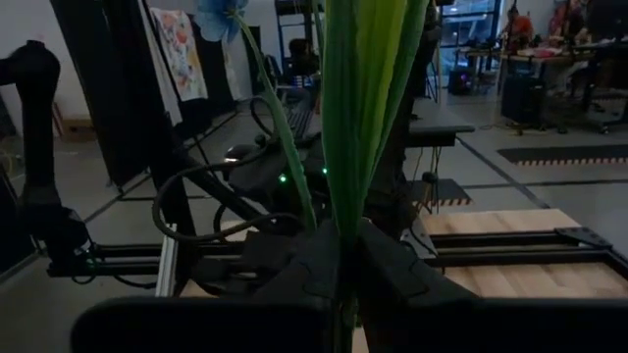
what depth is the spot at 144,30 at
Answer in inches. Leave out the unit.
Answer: 17.1
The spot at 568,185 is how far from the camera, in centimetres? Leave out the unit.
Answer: 246.9
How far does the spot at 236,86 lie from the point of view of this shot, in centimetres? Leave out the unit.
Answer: 511.9
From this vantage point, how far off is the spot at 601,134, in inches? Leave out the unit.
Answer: 135.0
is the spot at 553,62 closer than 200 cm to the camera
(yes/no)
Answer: no
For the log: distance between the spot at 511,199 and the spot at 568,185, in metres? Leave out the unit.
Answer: 0.552
